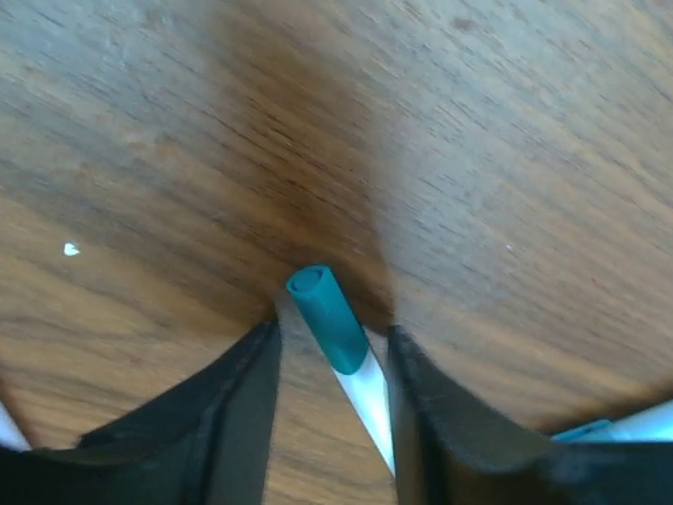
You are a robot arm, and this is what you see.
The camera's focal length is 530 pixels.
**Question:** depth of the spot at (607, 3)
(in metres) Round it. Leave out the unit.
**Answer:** 0.11

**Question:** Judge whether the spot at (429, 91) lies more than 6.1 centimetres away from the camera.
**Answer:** Yes

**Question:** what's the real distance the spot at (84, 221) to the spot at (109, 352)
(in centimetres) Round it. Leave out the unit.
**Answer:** 4

